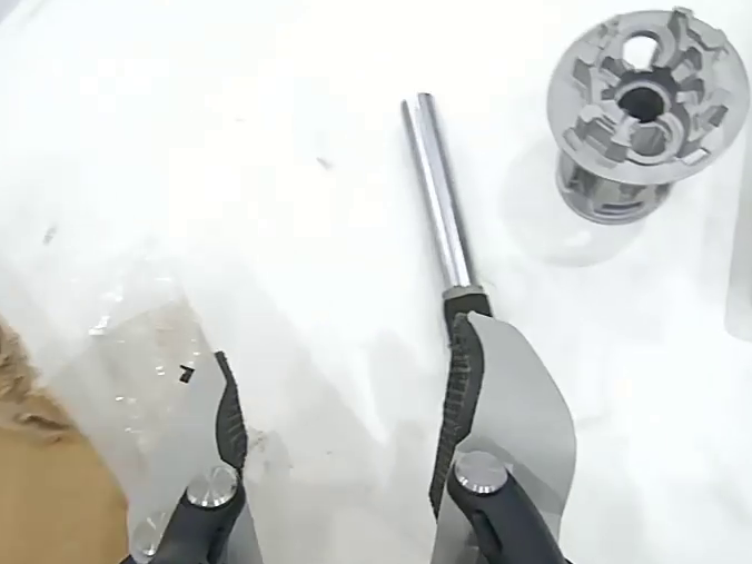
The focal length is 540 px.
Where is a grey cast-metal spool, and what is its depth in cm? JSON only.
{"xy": [647, 98], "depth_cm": 15.9}
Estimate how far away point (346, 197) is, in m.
0.241
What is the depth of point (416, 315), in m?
0.225
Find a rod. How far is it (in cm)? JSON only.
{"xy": [421, 118], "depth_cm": 23.4}
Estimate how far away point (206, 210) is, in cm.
25.9
